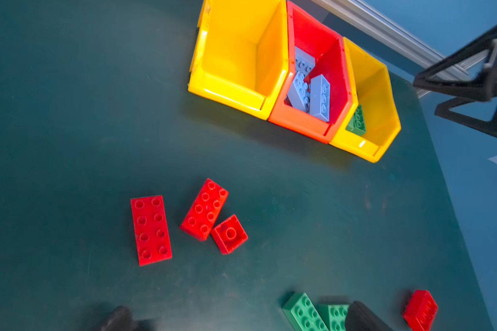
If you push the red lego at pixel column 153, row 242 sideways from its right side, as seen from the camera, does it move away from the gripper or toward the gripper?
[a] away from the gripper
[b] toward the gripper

[a] away from the gripper

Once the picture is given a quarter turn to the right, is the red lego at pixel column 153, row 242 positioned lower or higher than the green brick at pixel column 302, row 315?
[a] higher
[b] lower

[a] higher

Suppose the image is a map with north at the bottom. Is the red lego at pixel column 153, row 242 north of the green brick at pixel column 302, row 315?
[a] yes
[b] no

[b] no

